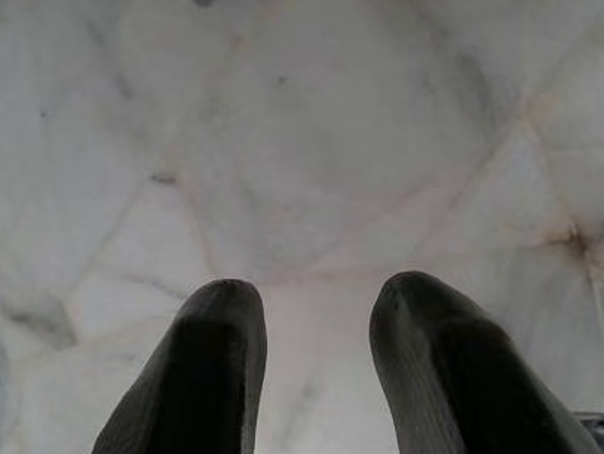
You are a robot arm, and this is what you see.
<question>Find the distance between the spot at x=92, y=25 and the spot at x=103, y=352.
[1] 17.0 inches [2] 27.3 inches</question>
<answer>[1]</answer>
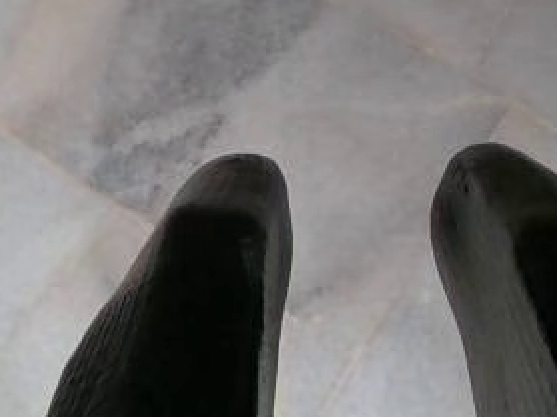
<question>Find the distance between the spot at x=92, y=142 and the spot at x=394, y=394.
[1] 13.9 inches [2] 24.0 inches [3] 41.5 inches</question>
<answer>[1]</answer>
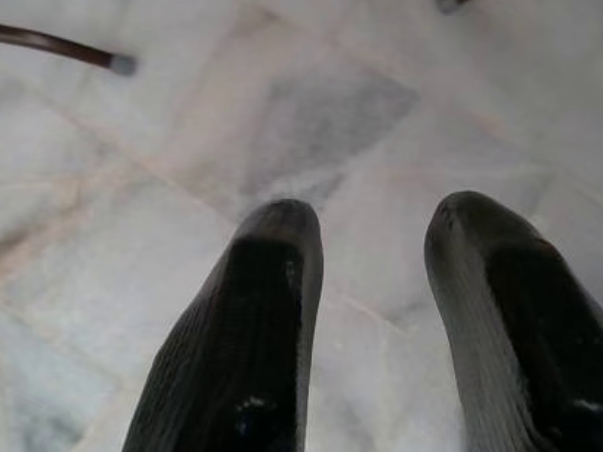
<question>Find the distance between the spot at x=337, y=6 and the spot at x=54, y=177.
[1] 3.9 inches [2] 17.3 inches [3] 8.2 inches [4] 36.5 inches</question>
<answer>[2]</answer>
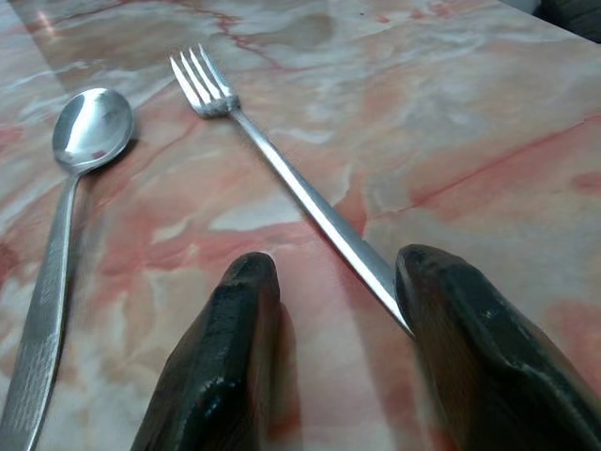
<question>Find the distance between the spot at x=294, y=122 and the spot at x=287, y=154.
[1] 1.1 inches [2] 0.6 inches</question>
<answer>[1]</answer>
